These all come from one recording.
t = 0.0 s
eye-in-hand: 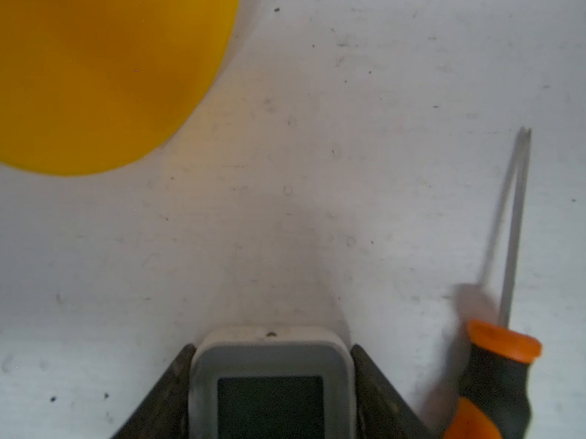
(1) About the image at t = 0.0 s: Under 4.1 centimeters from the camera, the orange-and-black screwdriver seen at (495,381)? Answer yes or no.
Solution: no
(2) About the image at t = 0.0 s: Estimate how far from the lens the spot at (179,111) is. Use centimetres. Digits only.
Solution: 9.4
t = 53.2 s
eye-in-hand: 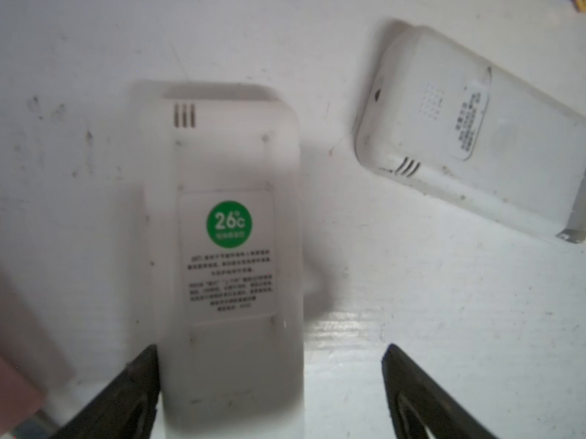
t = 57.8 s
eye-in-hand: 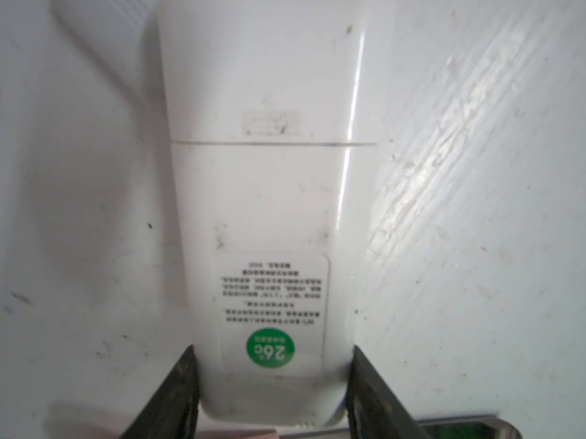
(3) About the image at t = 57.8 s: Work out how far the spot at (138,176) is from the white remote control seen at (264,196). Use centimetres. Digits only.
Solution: 6.4
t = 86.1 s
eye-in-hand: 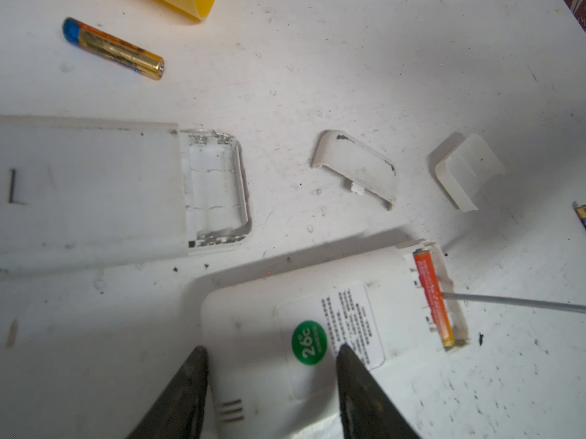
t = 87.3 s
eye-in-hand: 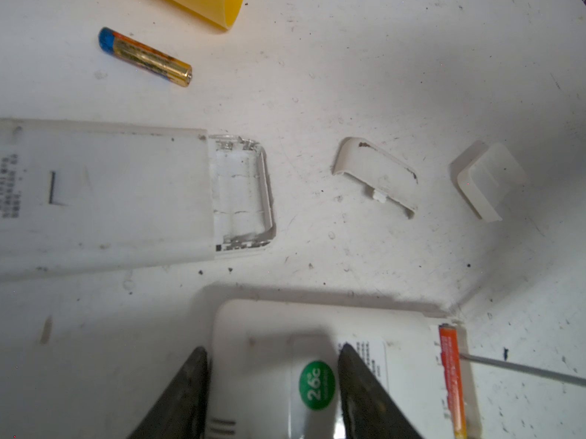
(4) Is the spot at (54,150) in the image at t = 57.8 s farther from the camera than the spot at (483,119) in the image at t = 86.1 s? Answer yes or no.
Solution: no
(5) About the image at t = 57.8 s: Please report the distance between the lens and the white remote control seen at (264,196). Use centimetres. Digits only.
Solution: 6.7
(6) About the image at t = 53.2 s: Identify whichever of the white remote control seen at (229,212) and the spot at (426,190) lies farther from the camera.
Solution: spot at (426,190)
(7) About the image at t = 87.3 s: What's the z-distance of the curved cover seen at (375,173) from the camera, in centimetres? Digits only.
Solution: 14.3
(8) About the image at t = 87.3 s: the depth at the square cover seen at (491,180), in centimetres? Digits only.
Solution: 18.5
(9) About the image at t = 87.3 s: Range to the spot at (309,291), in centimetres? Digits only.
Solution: 12.1
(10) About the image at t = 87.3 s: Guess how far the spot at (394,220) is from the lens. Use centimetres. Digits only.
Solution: 15.2
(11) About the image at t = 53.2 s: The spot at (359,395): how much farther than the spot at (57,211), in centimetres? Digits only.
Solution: 4.8
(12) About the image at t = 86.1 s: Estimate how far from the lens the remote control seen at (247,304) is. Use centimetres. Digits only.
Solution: 9.7
